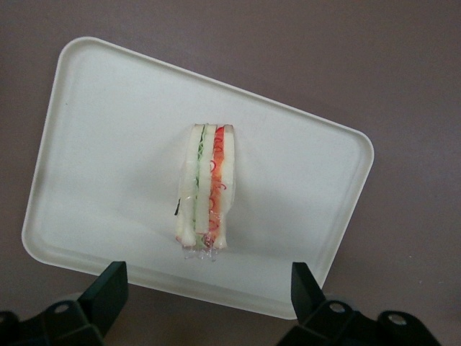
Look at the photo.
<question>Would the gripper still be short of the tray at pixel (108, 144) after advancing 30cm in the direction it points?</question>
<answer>no</answer>
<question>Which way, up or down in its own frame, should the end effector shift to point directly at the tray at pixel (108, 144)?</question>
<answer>up</answer>
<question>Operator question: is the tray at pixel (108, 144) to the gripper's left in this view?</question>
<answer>yes</answer>
